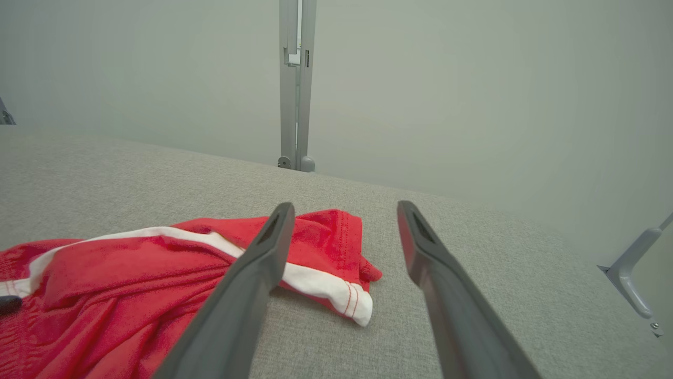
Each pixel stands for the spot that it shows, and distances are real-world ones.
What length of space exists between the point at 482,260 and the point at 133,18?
0.877 meters

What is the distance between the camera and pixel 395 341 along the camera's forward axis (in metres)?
0.192

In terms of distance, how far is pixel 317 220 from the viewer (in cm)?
23.2

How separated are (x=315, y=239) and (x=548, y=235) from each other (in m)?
0.340

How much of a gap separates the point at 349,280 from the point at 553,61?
628mm

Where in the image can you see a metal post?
[296, 85]

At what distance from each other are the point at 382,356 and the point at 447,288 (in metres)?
0.147

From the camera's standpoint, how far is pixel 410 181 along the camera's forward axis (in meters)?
0.714

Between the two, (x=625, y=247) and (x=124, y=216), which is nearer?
(x=124, y=216)

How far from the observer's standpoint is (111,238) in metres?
0.180

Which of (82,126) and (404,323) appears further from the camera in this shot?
(82,126)

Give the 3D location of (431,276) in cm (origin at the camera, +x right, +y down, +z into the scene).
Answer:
(2.7, 2.5, 7.3)

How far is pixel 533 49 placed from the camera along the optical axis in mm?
508

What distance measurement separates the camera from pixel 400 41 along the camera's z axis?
546mm

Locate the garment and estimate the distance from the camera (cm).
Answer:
(131,278), 15.8 cm

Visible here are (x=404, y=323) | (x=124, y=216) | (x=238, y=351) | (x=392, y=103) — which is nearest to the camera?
(x=238, y=351)

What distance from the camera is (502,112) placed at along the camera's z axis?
58.0cm

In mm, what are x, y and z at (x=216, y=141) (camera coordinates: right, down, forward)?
(-342, -137, 741)

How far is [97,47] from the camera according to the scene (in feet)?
2.157
